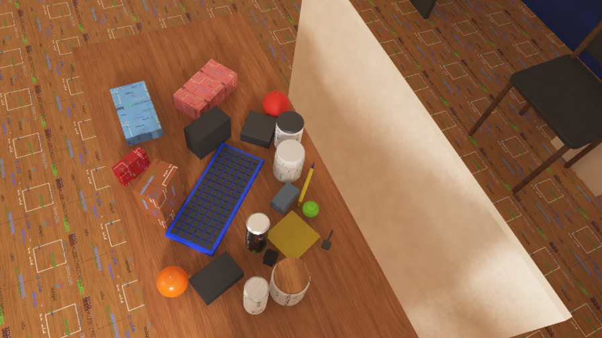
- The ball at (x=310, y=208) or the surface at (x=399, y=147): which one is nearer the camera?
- the ball at (x=310, y=208)
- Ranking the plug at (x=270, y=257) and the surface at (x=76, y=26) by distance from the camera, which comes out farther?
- the surface at (x=76, y=26)
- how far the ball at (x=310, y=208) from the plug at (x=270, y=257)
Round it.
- 6 in
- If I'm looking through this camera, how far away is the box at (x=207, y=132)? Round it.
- 44 in
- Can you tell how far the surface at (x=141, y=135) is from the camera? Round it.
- 46 in
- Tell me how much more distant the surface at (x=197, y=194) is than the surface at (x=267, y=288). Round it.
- 8 in
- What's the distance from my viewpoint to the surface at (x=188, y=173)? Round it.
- 46 in
